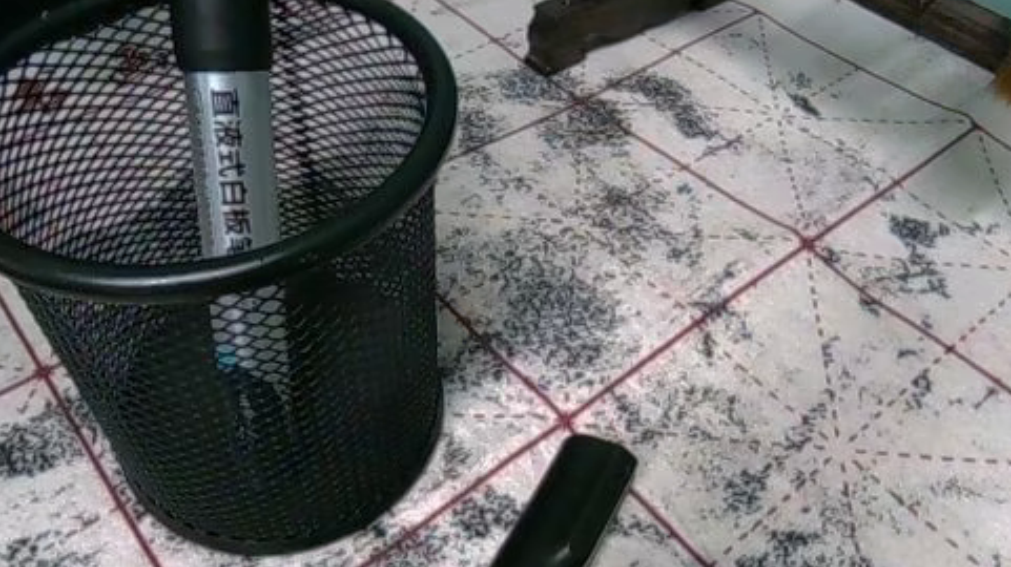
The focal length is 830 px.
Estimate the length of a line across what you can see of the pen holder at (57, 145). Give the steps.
Physical size ≈ 8.4 cm
Edges: (65, 367), (455, 91)
Apparent size = √((455 − 65)² + (367 − 91)²) = 478 px
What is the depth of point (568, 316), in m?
0.24
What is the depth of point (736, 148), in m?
0.28
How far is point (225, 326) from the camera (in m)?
0.13
